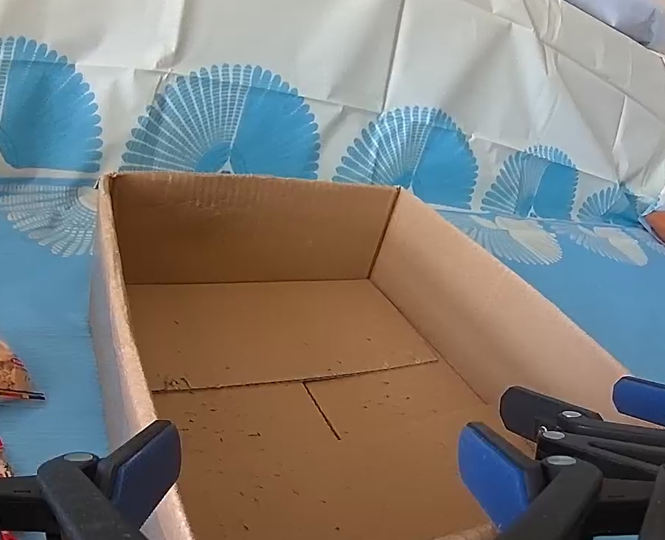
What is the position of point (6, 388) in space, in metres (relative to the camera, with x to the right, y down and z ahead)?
(-0.220, 0.077, 0.312)

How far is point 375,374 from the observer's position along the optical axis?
0.42 metres

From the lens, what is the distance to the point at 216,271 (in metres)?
0.47

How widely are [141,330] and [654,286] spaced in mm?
863

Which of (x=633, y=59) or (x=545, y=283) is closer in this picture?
(x=545, y=283)

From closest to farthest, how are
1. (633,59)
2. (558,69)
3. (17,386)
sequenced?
1. (17,386)
2. (558,69)
3. (633,59)

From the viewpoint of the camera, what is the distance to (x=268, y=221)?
466 mm

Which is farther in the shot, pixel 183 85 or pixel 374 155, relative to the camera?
pixel 374 155

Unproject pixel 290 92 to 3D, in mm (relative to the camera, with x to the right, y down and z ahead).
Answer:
(-55, -236, 691)

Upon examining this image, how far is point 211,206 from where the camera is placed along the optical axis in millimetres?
436

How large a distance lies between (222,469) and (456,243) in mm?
264

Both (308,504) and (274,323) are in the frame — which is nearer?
(308,504)

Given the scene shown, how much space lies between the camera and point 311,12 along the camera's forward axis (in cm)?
66.7

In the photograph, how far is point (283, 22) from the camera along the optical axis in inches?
25.74

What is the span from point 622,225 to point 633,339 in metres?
0.58

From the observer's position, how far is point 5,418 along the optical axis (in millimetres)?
309

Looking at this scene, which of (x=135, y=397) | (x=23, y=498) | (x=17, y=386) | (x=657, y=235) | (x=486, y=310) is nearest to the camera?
(x=23, y=498)

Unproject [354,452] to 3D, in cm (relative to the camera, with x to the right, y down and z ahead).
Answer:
(1.4, 12.1, 34.4)

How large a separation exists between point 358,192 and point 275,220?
0.268ft

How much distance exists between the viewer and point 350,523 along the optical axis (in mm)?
292

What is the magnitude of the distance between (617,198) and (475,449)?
1161 millimetres

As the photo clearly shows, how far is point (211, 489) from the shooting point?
29.2 centimetres

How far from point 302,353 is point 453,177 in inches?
21.53
